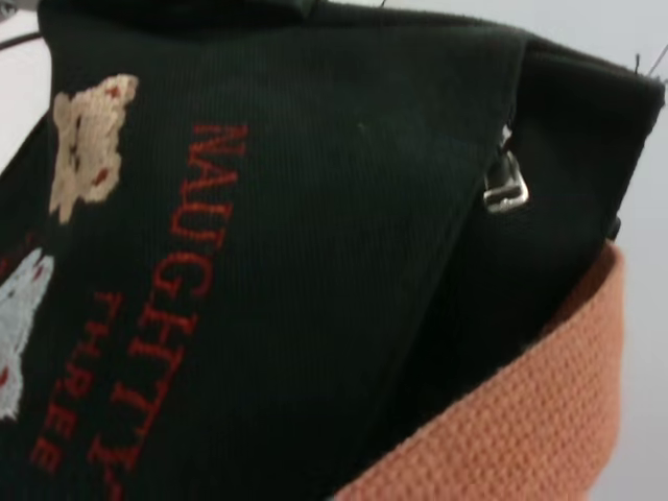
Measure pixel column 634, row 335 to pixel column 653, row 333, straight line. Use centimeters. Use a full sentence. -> The distance from pixel column 634, row 335 to pixel column 653, row 333 is 1.4 cm.
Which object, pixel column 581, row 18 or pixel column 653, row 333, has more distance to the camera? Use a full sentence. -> Seen from the camera, of pixel column 581, row 18 and pixel column 653, row 333 the further one is pixel column 581, row 18.
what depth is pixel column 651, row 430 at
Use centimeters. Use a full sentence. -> The distance from the camera to pixel column 651, row 430 comes out to 46.0 cm.
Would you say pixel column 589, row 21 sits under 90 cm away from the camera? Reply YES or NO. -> YES
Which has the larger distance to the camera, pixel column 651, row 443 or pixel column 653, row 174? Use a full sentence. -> For pixel column 651, row 443 versus pixel column 653, row 174, the deeper object is pixel column 653, row 174.
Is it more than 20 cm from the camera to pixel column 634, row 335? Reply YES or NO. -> YES
